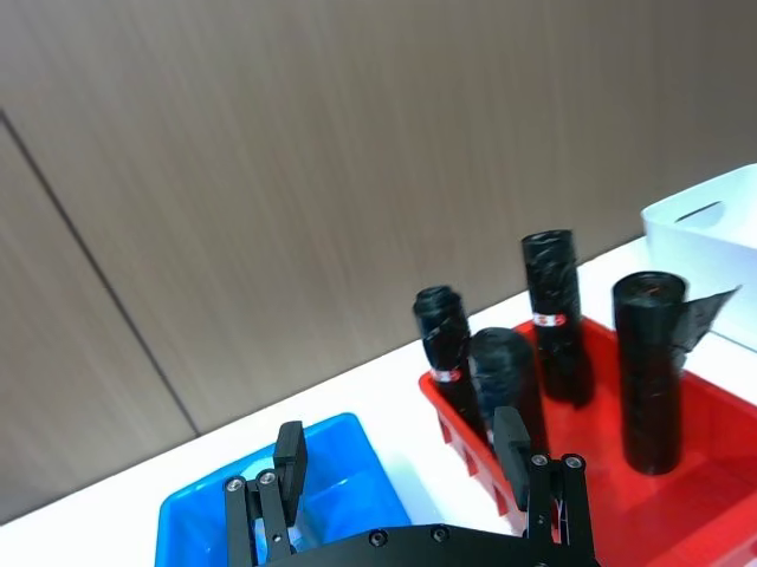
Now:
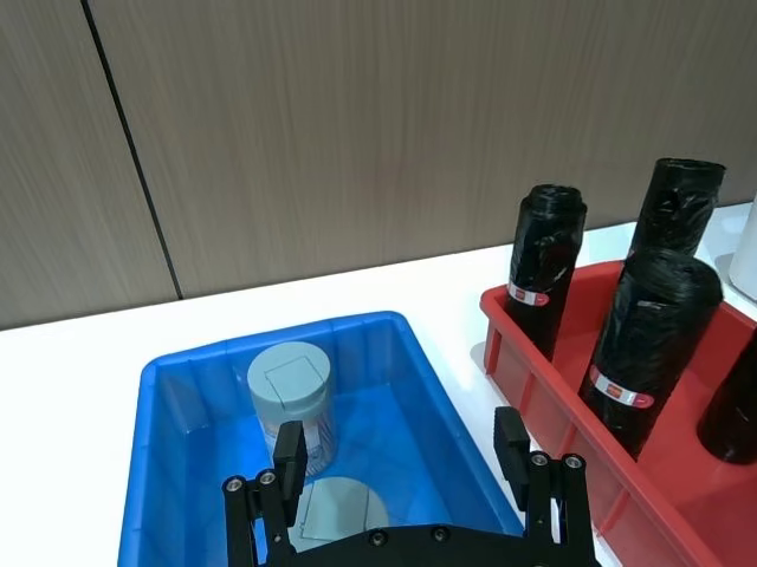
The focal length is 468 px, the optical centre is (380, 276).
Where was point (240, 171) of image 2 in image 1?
[220, 325]
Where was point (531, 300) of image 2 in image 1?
[447, 377]
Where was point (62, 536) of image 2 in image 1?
out of view
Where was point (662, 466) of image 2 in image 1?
[596, 491]
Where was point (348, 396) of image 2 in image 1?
[332, 490]
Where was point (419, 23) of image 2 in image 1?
[325, 180]
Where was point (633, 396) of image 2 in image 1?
hidden
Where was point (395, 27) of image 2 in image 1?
[308, 189]
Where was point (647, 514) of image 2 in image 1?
hidden
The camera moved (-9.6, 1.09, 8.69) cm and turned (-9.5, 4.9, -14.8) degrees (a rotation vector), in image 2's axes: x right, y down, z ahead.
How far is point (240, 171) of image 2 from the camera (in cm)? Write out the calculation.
Same point in image 1: (220, 325)
Lens distortion: small
Corrected for the turn = (220, 325) rotated by (9.5, -4.9, 14.8) degrees = (176, 199)
Parallax in x = 176 − 240 = -64 px
Pixels from centre = 176 − 380 = -204 px
Depth = (focal length × move right − pixels from centre × move ahead) / parallax = (468 × (-9.6) − (-204) × 8.69) / (-64) = (-4492.8 − (-1772.76)) / (-64) = -2720.04 / (-64) = 42.5 cm
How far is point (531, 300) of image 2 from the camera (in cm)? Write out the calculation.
Same point in image 1: (447, 377)
Lens distortion: small
Corrected for the turn = (447, 377) rotated by (9.5, -4.9, 14.8) degrees = (389, 306)
Parallax in x = 389 − 531 = -142 px
Pixels from centre = 389 − 380 = 9 px
Depth = (focal length × move right − pixels from centre × move ahead) / parallax = (468 × (-9.6) − 9 × 8.69) / (-142) = (-4492.8 − 78.21) / (-142) = -4571.01 / (-142) = 32.2 cm
